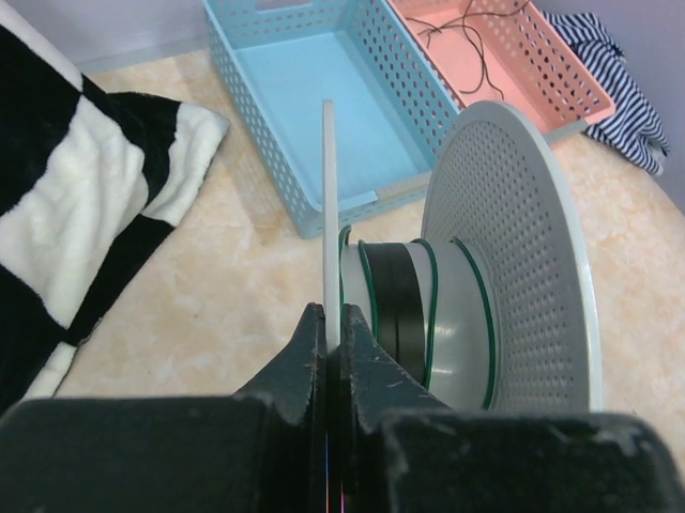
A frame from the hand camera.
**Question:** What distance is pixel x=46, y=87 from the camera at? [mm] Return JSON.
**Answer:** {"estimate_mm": 329}

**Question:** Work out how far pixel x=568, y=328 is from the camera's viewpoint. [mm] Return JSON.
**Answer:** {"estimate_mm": 121}

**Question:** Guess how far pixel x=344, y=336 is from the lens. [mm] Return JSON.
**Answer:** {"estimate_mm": 116}

